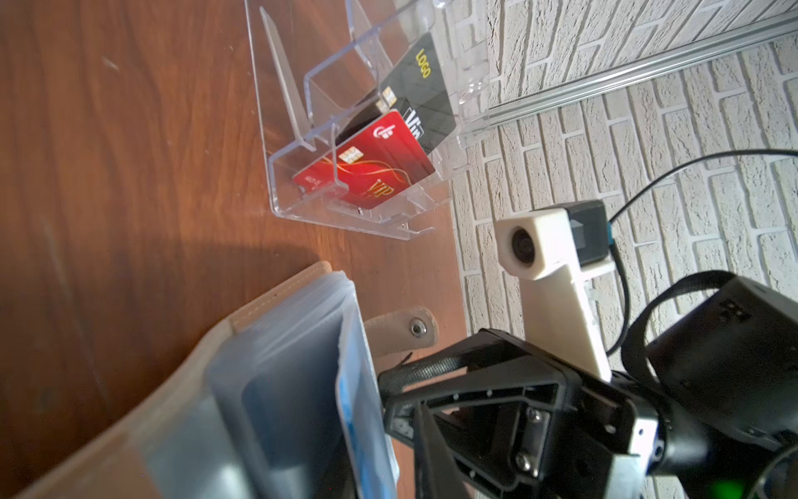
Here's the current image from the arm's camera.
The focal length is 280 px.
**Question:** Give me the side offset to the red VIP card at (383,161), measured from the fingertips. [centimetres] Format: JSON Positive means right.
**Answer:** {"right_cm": -0.4}

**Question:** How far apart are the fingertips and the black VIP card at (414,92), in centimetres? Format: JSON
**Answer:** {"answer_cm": 12.2}

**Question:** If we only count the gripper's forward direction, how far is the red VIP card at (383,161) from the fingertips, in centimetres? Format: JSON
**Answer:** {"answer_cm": 8.7}

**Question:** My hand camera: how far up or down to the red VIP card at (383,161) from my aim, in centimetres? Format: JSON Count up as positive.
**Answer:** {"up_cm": 6.4}

